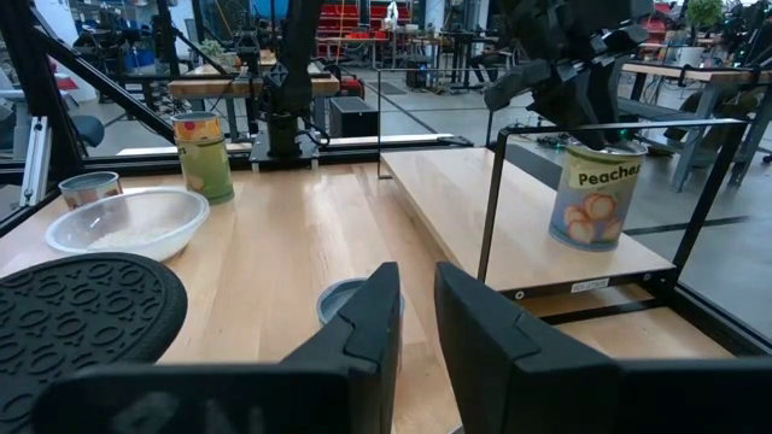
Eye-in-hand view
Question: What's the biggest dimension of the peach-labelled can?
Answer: Based on the photo, the length of the peach-labelled can is estimated at 3.7 inches.

